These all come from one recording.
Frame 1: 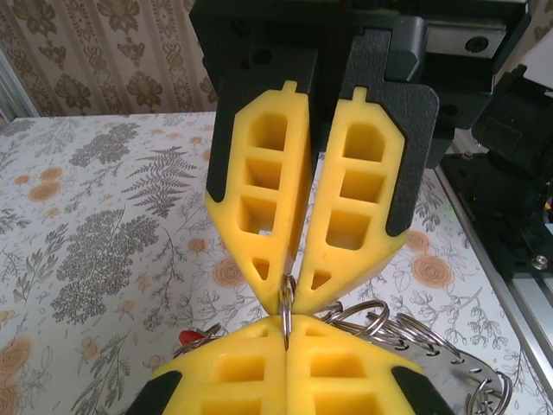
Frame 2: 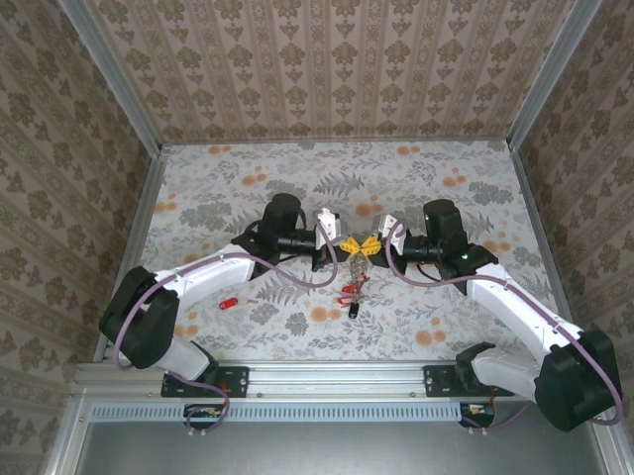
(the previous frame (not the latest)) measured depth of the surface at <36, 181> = 47.5 cm
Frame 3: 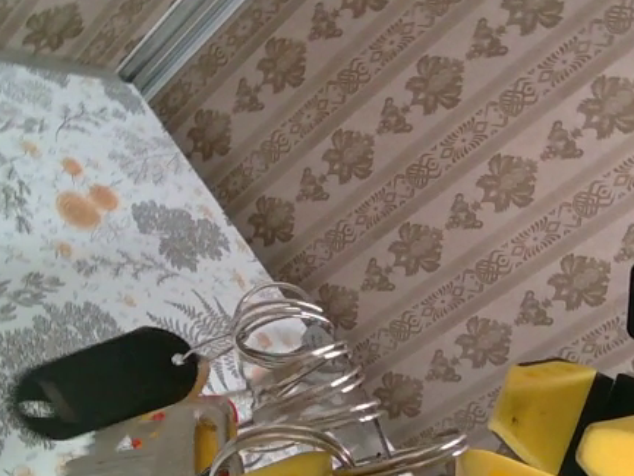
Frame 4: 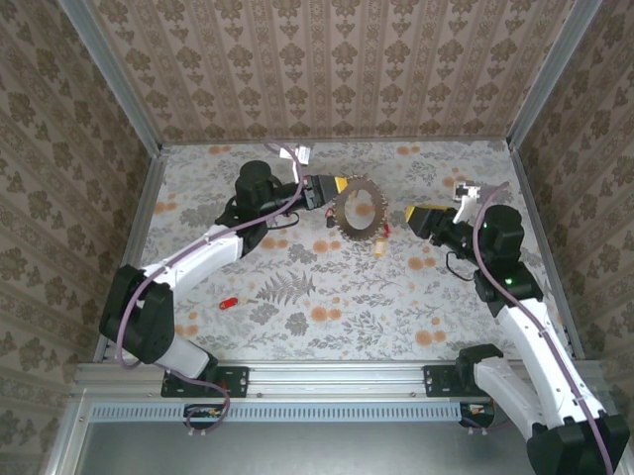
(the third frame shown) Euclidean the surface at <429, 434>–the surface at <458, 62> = 45.9 cm
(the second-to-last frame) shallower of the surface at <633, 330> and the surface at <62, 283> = The surface at <633, 330>
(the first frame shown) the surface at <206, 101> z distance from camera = 64.7 cm
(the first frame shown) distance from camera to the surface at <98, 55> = 59.2 cm
